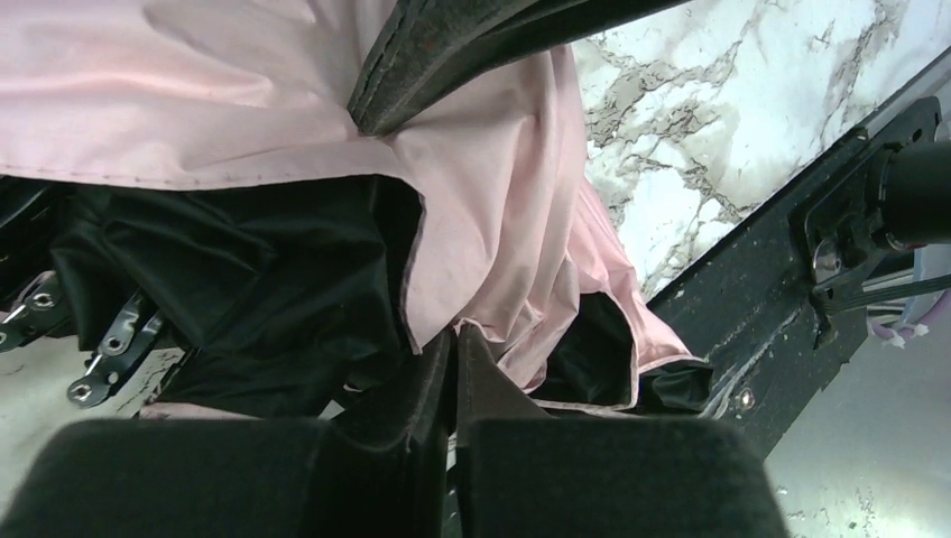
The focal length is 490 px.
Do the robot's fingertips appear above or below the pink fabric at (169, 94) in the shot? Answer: Below.
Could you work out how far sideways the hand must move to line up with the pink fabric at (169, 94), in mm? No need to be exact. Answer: Left 41 millimetres.
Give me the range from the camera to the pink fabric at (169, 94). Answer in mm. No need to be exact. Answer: 75 millimetres.
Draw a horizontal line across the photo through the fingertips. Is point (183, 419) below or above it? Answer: Below.
